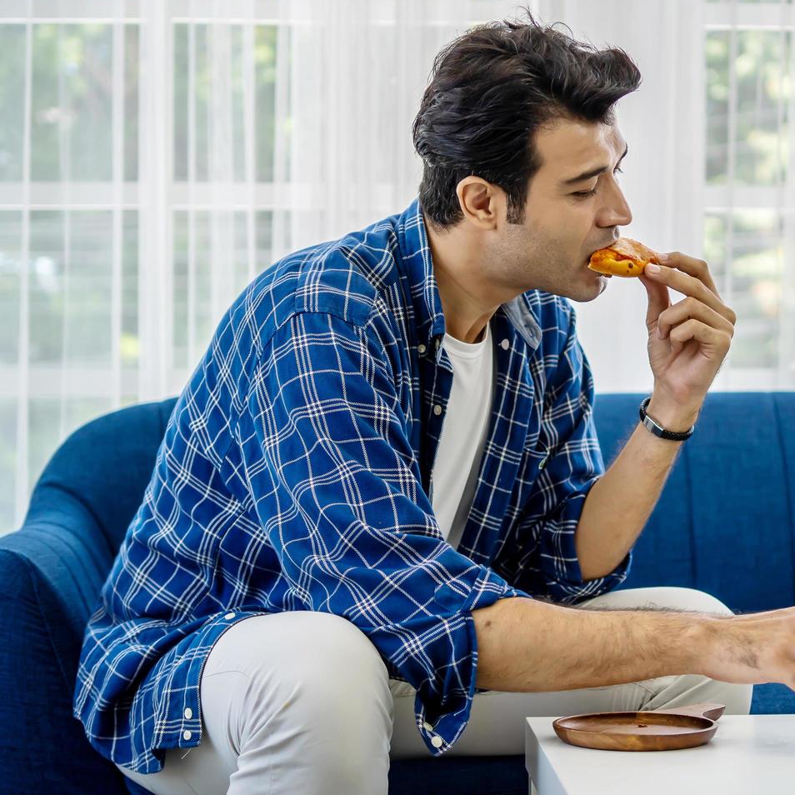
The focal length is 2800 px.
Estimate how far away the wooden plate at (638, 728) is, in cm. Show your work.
Opposite edges: (553, 729), (721, 715)
True size ≈ 19.7 cm
Size in pixels = sqrt((721 - 553)^2 + (729 - 715)^2) = 169 px
Distance = focal length * true size / size in pixels = 2800 * 19.7 / 169 = 326.4 cm
